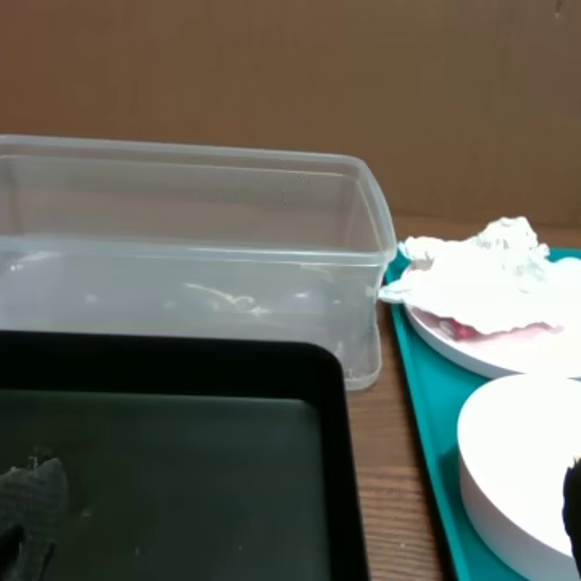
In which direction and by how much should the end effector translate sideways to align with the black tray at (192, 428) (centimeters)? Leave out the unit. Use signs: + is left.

+7.6

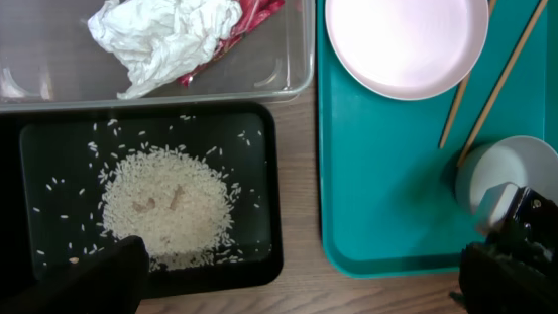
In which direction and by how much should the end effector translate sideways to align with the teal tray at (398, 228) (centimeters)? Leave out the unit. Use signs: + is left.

-11.0

